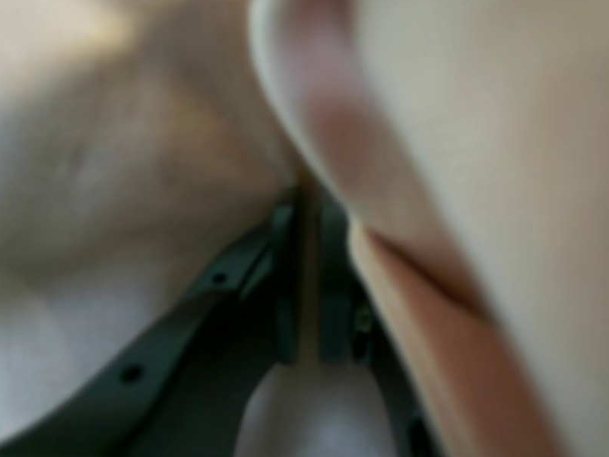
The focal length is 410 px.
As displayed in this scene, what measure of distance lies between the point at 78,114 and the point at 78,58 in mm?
15

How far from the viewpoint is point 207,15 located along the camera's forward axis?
0.111 m

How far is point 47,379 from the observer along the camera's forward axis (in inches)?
4.20

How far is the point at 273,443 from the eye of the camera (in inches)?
4.02

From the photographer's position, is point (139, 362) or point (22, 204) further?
point (22, 204)

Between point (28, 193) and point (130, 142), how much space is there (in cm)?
2.8

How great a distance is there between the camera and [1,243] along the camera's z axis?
0.352 feet

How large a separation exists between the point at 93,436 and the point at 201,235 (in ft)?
0.210

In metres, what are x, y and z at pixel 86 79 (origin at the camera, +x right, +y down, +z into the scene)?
(-0.056, -0.039, 0.110)

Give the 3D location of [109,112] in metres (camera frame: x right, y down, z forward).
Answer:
(-0.050, -0.030, 0.110)

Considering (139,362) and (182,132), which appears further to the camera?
(182,132)

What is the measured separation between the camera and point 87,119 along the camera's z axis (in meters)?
0.109

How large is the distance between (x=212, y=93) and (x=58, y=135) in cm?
4.0

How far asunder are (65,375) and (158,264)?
3.6 cm

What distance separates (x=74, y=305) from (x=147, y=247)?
24 millimetres

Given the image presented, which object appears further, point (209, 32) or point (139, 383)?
point (209, 32)

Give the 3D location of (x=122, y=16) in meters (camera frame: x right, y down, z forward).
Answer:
(-0.047, -0.056, 0.111)

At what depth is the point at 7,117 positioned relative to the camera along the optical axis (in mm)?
108

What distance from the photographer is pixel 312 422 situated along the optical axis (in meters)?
0.103

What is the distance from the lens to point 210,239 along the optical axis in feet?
0.364

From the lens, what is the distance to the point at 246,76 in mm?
111
